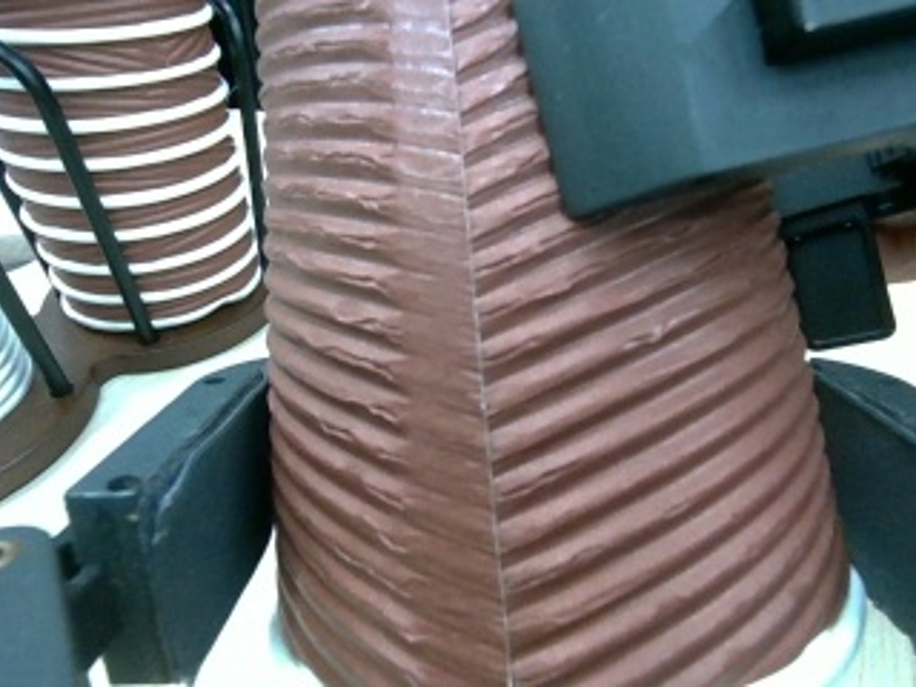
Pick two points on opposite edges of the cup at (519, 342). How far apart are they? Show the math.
True size ≈ 6.2 cm
Endpoints: (274, 350), (800, 334)
Size in the image = √((800 - 274)² + (350 - 334)²) = 526 px
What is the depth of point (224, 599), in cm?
7.5
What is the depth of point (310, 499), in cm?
7.0
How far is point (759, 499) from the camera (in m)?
0.07
